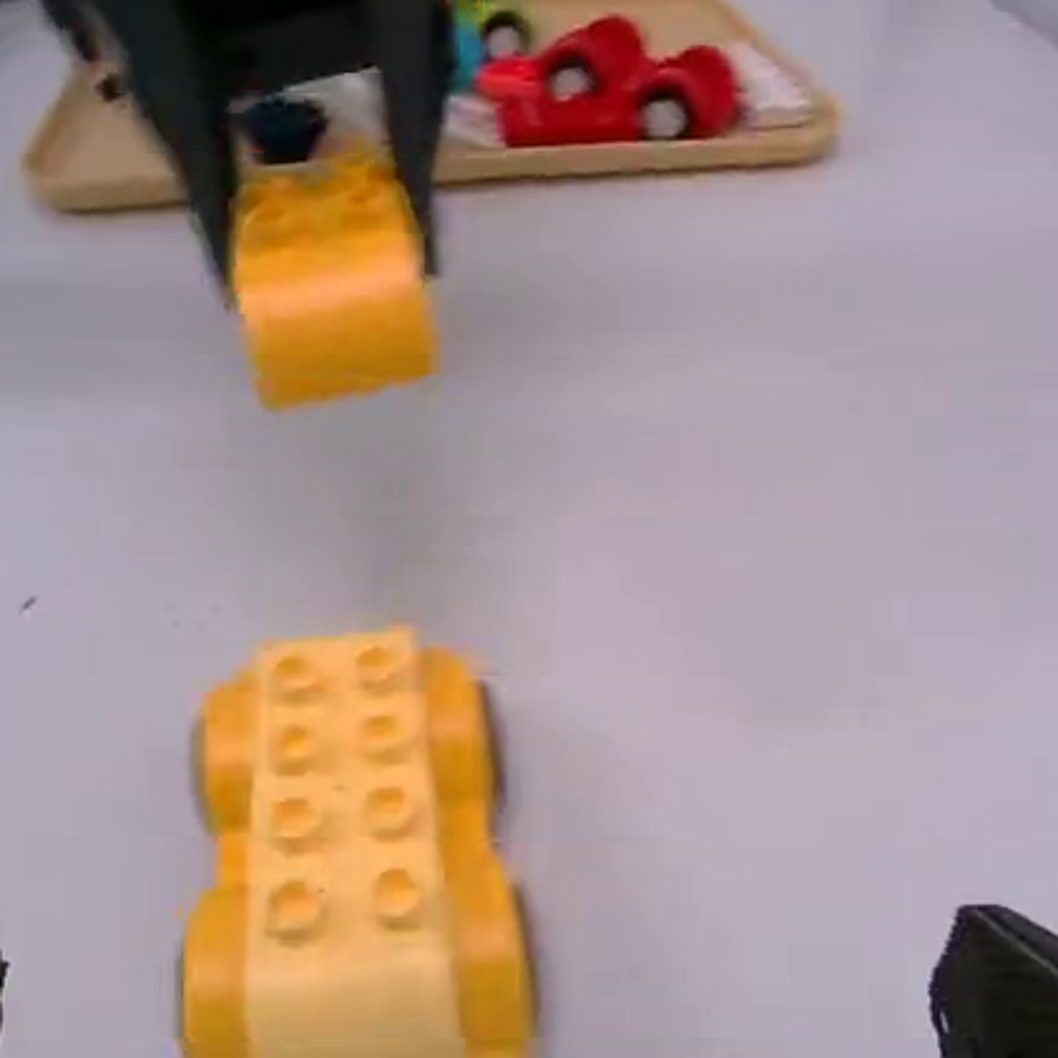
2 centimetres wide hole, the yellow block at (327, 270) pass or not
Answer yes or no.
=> No
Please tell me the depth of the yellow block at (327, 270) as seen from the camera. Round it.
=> ~17 centimetres
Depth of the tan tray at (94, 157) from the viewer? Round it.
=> ~47 centimetres
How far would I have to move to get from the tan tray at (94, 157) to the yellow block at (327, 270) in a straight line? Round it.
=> ~38 centimetres
